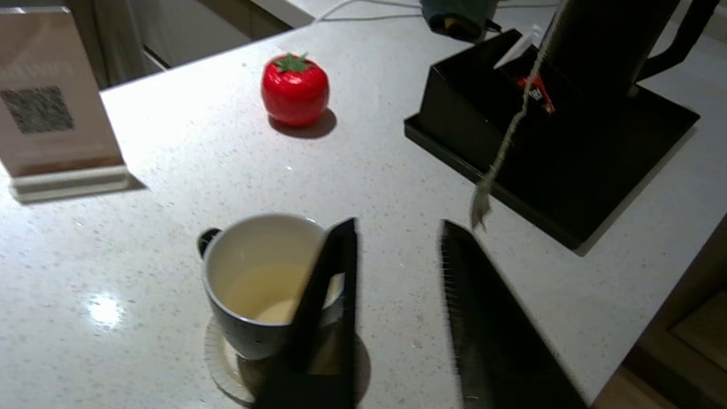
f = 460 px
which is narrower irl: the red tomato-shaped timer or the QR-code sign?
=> QR-code sign
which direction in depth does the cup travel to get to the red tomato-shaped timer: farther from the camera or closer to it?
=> farther
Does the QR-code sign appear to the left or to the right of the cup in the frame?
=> left
